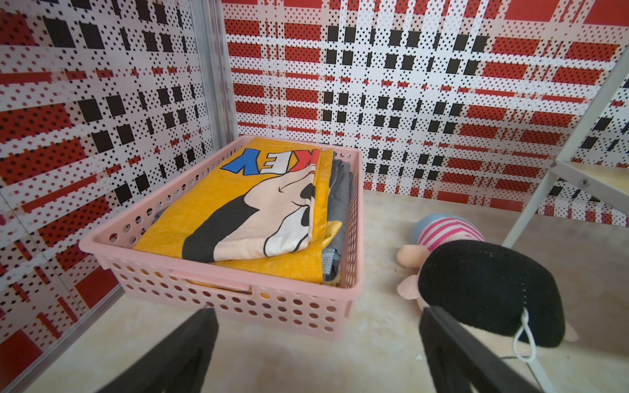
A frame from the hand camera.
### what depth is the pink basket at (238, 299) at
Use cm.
About 21 centimetres

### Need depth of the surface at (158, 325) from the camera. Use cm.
About 22 centimetres

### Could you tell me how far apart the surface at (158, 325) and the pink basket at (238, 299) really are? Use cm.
About 9 centimetres

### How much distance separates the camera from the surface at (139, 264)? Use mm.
About 200 millimetres

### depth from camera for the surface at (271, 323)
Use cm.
About 22 centimetres

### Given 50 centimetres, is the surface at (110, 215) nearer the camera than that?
Yes

